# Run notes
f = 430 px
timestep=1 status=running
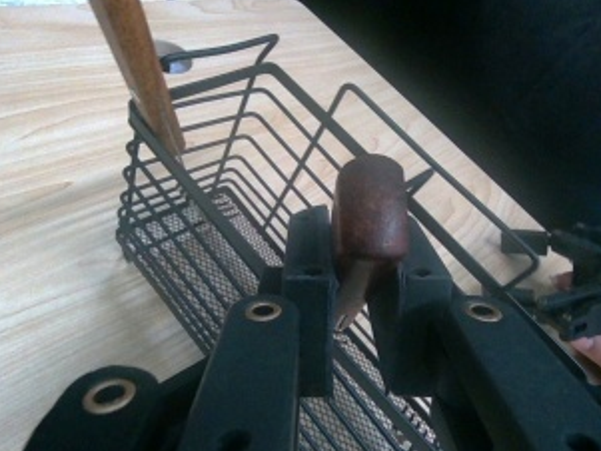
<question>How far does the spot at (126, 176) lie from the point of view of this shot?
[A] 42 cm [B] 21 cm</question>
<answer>B</answer>
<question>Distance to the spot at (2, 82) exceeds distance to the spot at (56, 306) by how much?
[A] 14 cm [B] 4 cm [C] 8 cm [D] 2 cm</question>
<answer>C</answer>
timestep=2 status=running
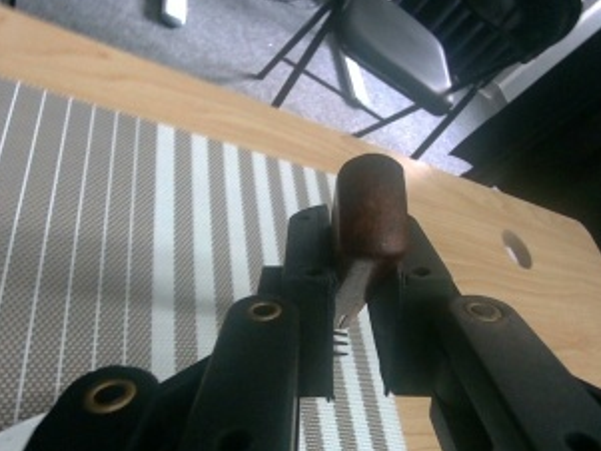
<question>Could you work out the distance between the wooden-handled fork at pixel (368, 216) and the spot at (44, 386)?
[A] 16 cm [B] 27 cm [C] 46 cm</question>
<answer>A</answer>
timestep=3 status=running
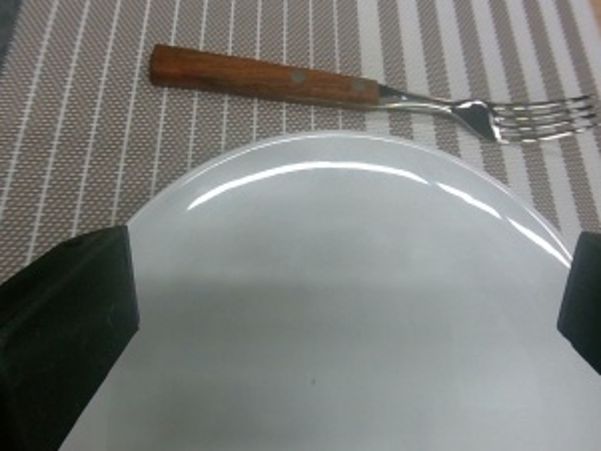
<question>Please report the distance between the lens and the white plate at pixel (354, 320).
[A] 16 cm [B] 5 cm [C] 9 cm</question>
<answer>A</answer>
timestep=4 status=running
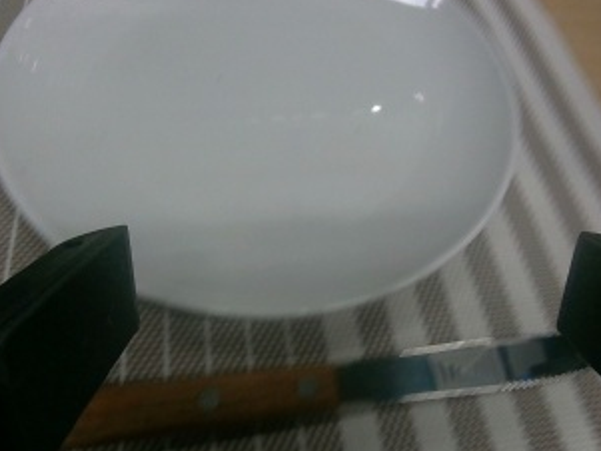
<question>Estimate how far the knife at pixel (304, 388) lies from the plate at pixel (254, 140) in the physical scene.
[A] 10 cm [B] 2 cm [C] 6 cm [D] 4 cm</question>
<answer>A</answer>
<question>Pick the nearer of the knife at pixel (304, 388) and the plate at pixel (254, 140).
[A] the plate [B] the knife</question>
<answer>B</answer>
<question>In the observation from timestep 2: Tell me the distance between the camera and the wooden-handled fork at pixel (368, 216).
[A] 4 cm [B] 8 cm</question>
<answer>B</answer>
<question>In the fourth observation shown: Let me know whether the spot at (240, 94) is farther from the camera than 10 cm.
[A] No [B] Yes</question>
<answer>B</answer>
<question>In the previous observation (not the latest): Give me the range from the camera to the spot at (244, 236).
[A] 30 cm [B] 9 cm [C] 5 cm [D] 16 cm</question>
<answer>D</answer>
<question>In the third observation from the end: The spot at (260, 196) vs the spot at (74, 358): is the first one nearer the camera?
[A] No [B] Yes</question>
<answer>A</answer>
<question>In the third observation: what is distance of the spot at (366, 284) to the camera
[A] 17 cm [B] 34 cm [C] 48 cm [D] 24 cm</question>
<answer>A</answer>
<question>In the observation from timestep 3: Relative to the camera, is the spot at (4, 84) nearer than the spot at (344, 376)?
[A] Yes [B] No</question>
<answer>B</answer>
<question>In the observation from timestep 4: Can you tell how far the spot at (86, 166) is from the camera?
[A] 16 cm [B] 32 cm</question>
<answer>A</answer>
